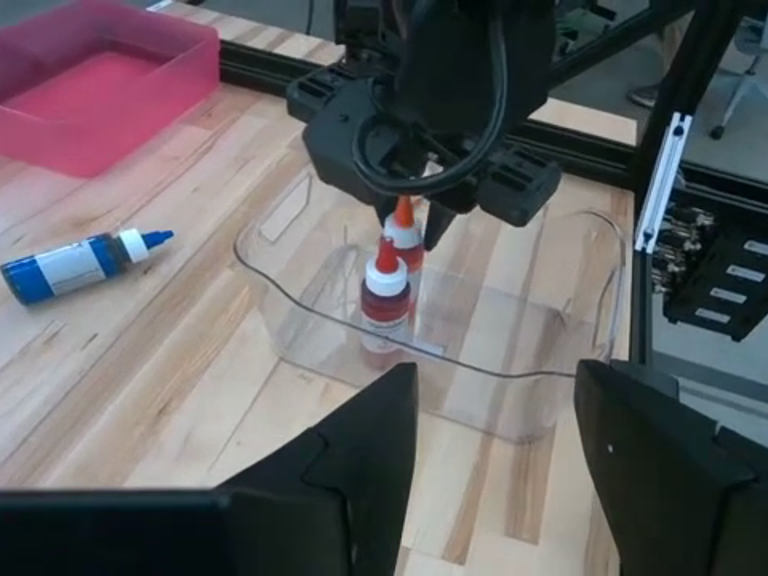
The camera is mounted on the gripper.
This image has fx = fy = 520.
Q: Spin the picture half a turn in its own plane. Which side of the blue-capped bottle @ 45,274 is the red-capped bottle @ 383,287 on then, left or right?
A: left
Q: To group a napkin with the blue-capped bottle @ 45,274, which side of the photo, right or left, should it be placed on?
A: left
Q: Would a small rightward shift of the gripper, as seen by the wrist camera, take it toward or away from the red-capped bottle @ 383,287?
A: away from
